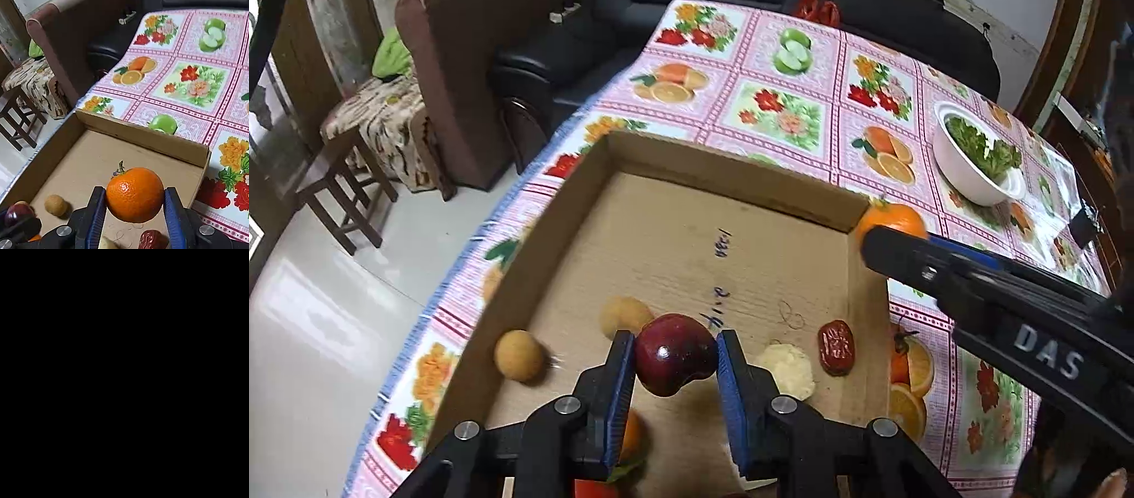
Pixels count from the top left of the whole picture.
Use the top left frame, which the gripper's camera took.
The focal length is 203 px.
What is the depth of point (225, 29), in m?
0.31
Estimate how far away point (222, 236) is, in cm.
7.4
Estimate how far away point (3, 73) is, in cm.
246.3
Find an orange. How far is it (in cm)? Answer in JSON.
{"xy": [135, 194], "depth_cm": 11.1}
